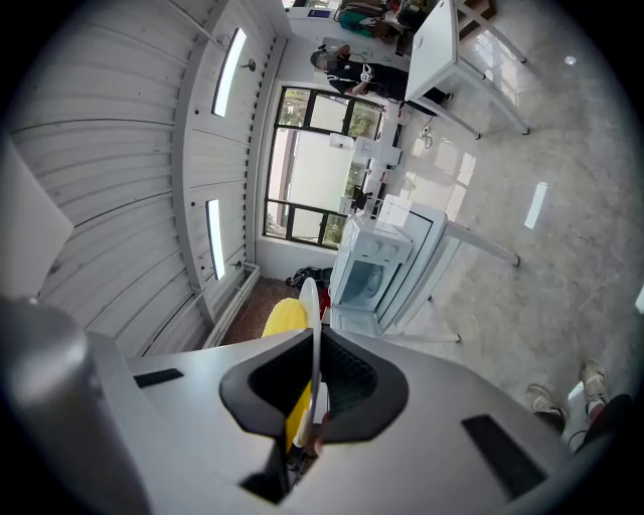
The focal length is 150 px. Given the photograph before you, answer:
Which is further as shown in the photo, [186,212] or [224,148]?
[224,148]

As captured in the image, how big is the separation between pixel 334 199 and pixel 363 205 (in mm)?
897

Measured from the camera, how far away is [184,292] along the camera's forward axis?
69.51 inches

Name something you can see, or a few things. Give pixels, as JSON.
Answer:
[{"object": "plate", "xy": [309, 302]}, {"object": "corn", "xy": [284, 320]}]

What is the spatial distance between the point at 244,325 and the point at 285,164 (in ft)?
11.949

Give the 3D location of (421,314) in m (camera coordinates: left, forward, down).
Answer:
(-1.027, 1.348, 0.597)

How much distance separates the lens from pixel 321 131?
2721 mm

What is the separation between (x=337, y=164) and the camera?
307.4 cm

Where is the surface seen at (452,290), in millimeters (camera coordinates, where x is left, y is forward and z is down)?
(-1121, 1050, 289)

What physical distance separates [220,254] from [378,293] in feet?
7.363

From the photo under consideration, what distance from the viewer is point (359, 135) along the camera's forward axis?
2.795 metres

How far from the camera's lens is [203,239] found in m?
2.060

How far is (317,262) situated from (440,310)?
3036 millimetres

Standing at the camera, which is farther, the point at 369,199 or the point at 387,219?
the point at 369,199

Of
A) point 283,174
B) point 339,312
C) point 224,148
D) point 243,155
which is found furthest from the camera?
point 283,174

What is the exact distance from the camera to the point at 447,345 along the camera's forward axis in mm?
884

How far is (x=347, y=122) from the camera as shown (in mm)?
2643

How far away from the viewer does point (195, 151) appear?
1.362m
